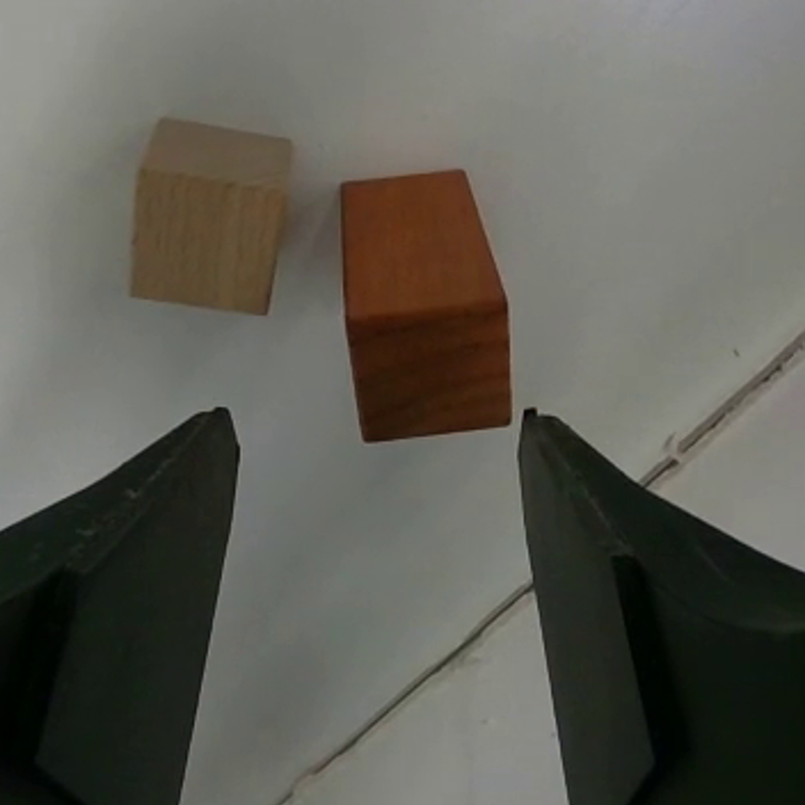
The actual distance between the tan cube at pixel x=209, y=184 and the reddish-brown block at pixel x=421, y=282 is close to 5 cm.
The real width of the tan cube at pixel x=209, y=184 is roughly 3 cm.
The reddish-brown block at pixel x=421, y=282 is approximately 3 cm in width.
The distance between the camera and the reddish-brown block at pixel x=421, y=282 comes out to 17 cm.
